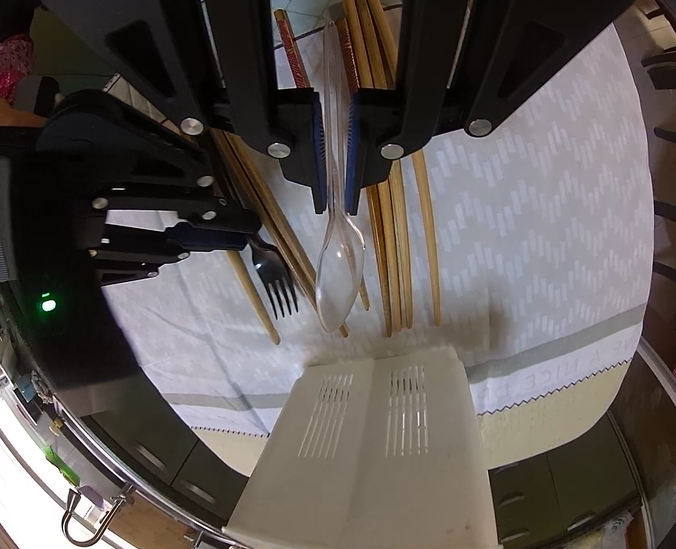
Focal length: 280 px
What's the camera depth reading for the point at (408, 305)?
In this image, the depth of the point at (408, 305) is roughly 19.4 cm.
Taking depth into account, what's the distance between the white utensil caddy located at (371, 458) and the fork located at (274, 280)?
The direct distance between the white utensil caddy located at (371, 458) and the fork located at (274, 280) works out to 13.9 cm.
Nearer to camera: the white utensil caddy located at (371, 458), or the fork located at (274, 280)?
Depth-wise, of the white utensil caddy located at (371, 458) and the fork located at (274, 280), the nearer is the white utensil caddy.
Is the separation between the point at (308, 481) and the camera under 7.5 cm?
no
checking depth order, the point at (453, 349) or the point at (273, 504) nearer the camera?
Between the point at (453, 349) and the point at (273, 504), the lens is nearest to the point at (273, 504).
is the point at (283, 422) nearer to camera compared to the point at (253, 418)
yes
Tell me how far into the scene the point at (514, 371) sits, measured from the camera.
The point at (514, 371) sits 20.1 cm from the camera.
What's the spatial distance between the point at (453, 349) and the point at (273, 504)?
The distance from the point at (453, 349) to the point at (273, 504) is 16.6 cm.
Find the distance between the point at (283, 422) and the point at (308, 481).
distance from the point at (283, 422) to the point at (308, 481) is roughly 5.7 cm
